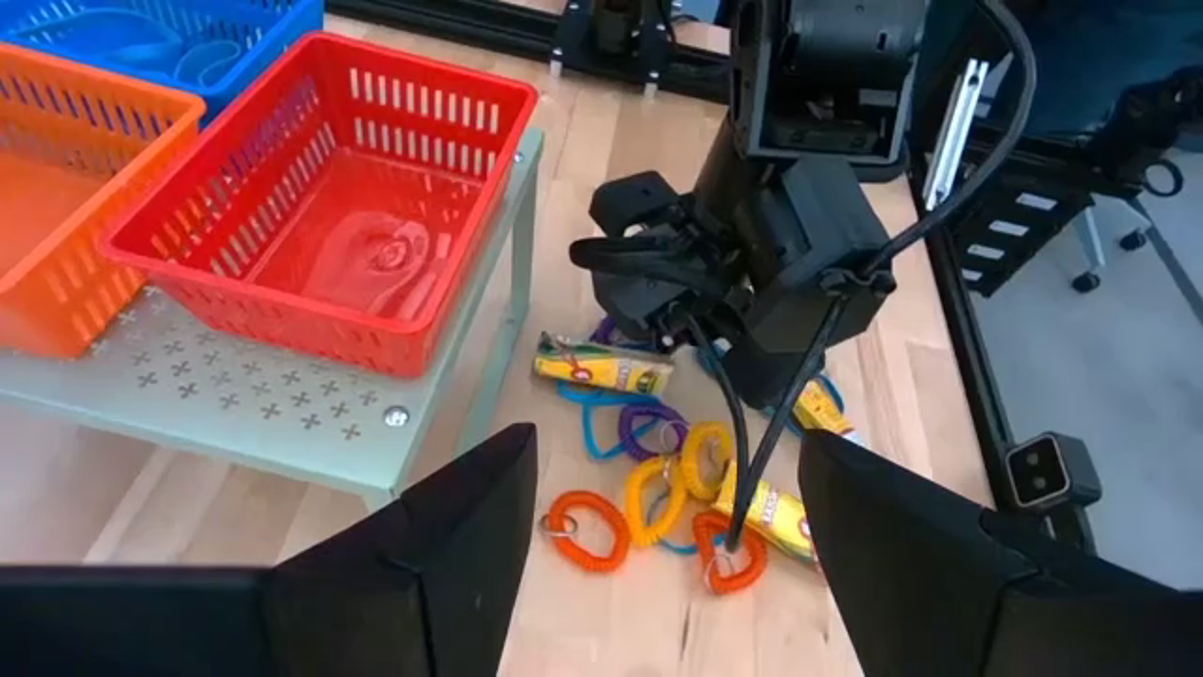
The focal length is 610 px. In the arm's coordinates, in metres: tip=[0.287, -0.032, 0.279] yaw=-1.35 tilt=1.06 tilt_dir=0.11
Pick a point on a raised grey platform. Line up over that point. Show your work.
Raised grey platform: at (228, 384)
Where the gripper would land: below the image
Error right in the image ≈ -0.138 m
Error up in the image ≈ 0.085 m
Image right, in the arm's axes = (cos(yaw), sin(yaw)) = (cos(-1.35), sin(-1.35)) = (0.219, -0.976)
Image up, in the arm's axes = (-sin(yaw), cos(yaw)) = (0.976, 0.219)
Move = error right × image right + error up × image up = -0.138 × (0.219, -0.976) + 0.085 × (0.976, 0.219) = (0.053, 0.153) m
Target = tip + move = (0.287, -0.032) + (0.053, 0.153) = (0.340, 0.121) m
Length of the move = √(0.053² + 0.153²) = 0.162 m
Already lined up (within 0.02 m)? 0.162 ≥ 0.02, so no
